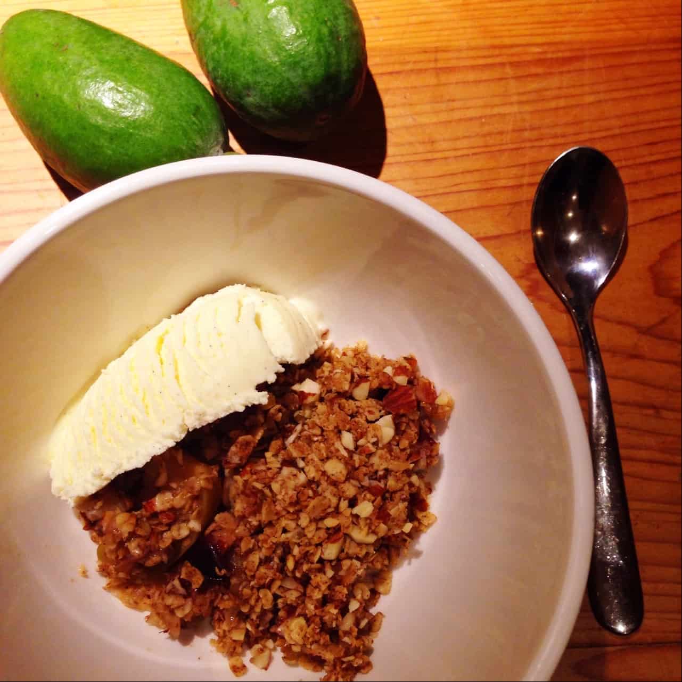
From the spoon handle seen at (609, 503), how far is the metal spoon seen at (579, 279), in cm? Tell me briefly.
6.7 cm or so.
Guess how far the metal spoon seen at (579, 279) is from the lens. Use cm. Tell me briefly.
Estimated at 26.3 cm.
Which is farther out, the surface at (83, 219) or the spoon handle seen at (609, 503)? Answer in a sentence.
The spoon handle seen at (609, 503) is the farther one.
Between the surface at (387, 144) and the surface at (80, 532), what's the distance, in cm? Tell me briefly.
About 14.4 cm.
